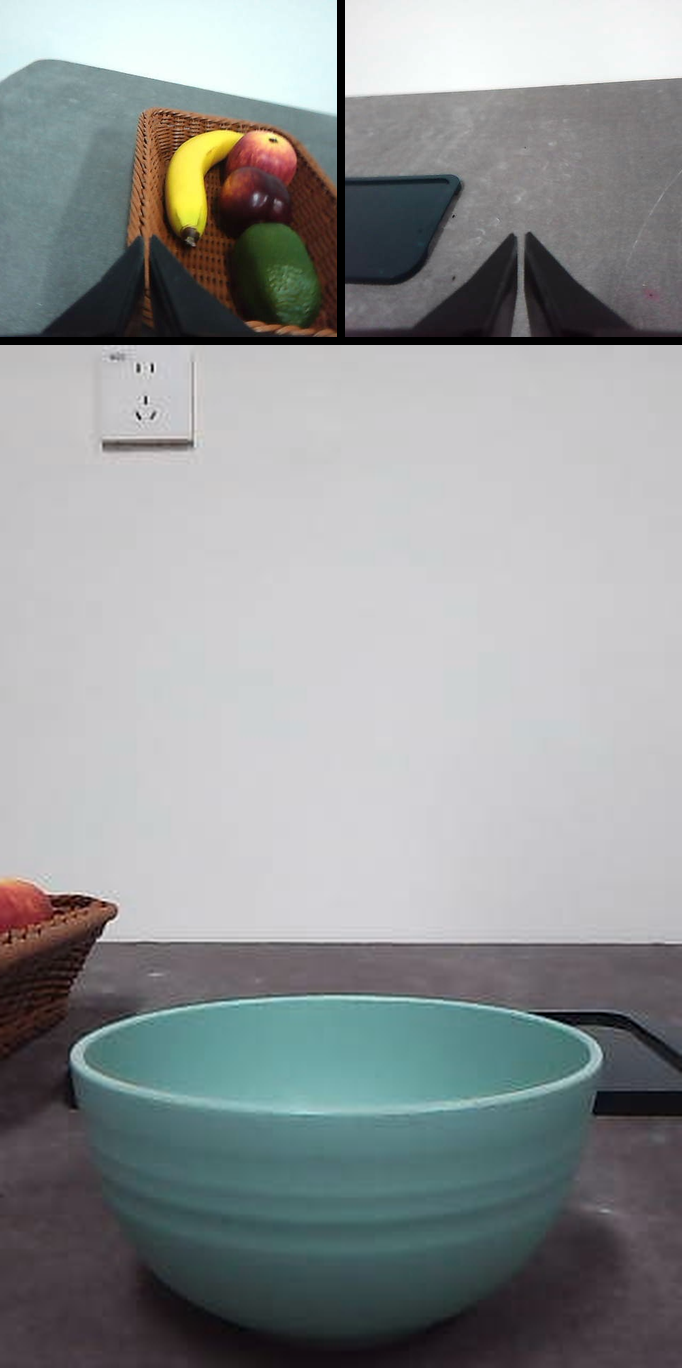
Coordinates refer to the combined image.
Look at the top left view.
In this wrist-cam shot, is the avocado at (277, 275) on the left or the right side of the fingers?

right

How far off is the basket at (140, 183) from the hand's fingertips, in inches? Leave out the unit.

5.2

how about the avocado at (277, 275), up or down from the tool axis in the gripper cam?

down

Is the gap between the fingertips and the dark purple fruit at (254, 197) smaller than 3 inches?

No.

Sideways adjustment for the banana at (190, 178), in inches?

right: 1.5

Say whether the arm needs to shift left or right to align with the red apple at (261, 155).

right

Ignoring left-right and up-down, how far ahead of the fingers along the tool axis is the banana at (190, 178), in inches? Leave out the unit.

6.5

